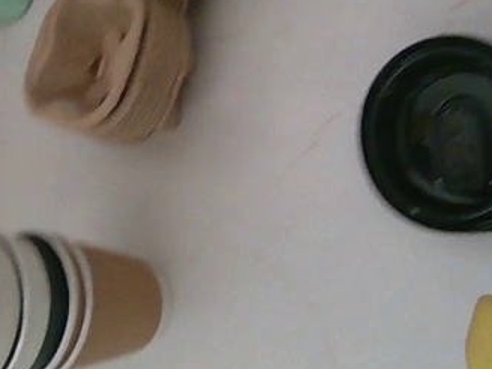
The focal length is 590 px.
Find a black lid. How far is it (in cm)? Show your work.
Pixel: (462, 129)
Edge pixels: (463, 38), (463, 230)
Apparent size = 230 - 38 = 192 px
Real size ≈ 8.7 cm
Depth = focal length · real size / apparent size = 590 · 8.7 / 192 = 26.7 cm
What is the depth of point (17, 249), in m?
0.317
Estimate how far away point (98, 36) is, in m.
0.443
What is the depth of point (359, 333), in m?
0.328
